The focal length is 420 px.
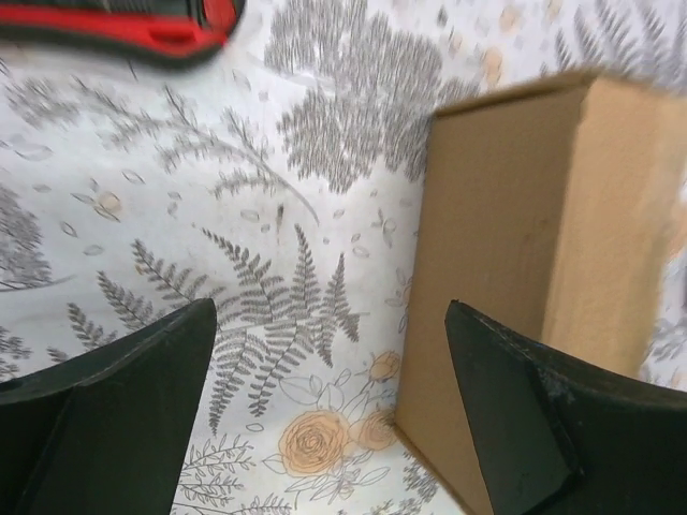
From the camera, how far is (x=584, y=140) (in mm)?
137

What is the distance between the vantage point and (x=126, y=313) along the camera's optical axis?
184 mm

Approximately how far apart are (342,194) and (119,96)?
0.105 m

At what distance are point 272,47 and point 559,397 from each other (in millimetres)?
175

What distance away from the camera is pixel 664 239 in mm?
153

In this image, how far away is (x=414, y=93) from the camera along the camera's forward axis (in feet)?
0.694

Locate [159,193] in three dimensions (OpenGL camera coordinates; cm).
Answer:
(-7.5, 2.9, -18.0)

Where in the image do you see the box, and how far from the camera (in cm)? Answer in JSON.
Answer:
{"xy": [515, 258], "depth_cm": 15.8}

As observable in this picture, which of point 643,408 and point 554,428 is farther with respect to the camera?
point 554,428

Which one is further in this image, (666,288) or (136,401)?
(666,288)

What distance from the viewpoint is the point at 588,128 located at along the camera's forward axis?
0.136 meters

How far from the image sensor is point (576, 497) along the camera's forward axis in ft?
0.239

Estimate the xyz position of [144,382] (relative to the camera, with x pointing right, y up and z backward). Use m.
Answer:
(-0.044, -0.028, -0.096)

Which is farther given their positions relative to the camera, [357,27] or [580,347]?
[357,27]

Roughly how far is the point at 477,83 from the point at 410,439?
0.194 meters

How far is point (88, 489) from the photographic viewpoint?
75 millimetres

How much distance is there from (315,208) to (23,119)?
0.401 ft

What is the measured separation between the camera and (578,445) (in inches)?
2.78
